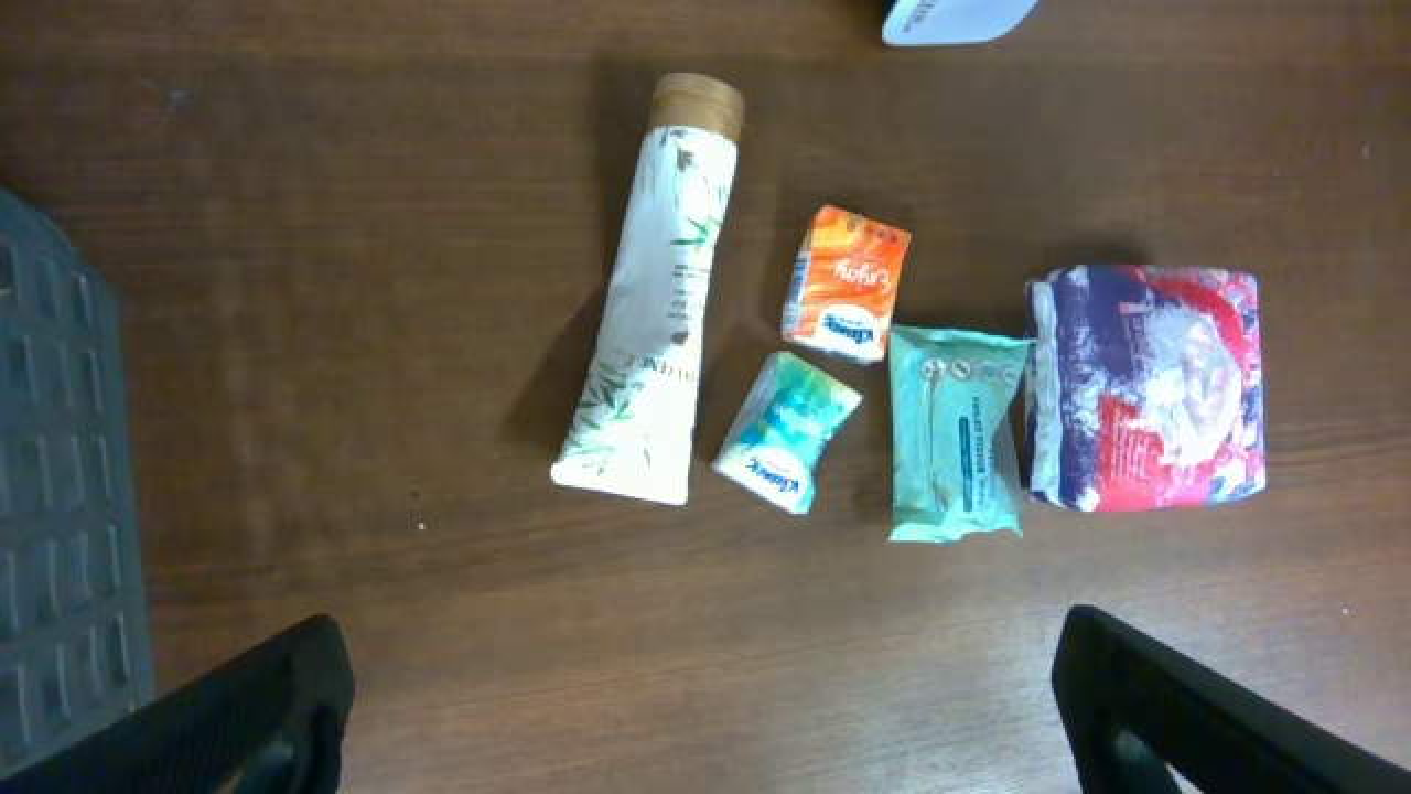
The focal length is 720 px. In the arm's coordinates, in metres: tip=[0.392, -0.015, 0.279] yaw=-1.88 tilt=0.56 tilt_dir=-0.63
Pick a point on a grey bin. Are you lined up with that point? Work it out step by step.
Grey bin: pixel (76, 647)
Spot straight below the gripper: (598, 501)
Gap right in the image ~ -0.194 m
Gap up in the image ~ -0.049 m
Image right, in the arm's axes = (cos(yaw), sin(yaw)) = (cos(-1.88), sin(-1.88)) = (-0.304, -0.953)
Image up, in the arm's axes = (-sin(yaw), cos(yaw)) = (0.953, -0.304)
Move = gap right * image right + gap up * image up = -0.194 * (-0.304, -0.953) + (-0.049) * (0.953, -0.304) = (0.012, 0.200) m
New position = tip + move = (0.392, -0.015) + (0.012, 0.200) = (0.404, 0.185) m
Length of the move = sqrt(0.012**2 + 0.200**2) = 0.200 m
Lined up (within 0.02 m)? 0.200 >= 0.02, so no
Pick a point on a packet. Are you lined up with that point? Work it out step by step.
Packet: pixel (957, 497)
Spot straight below the gripper: (598, 501)
Gap right in the image ~ 0.188 m
Gap up in the image ~ 0.004 m
Image right, in the arm's axes = (cos(yaw), sin(yaw)) = (cos(-1.88), sin(-1.88)) = (-0.304, -0.953)
Image up, in the arm's axes = (-sin(yaw), cos(yaw)) = (0.953, -0.304)
Move = gap right * image right + gap up * image up = 0.188 * (-0.304, -0.953) + 0.004 * (0.953, -0.304) = (-0.053, -0.180) m
New position = tip + move = (0.392, -0.015) + (-0.053, -0.180) = (0.339, -0.195) m
Length of the move = sqrt((-0.053)**2 + (-0.180)**2) = 0.188 m
Lined up (within 0.02 m)? 0.188 >= 0.02, so no
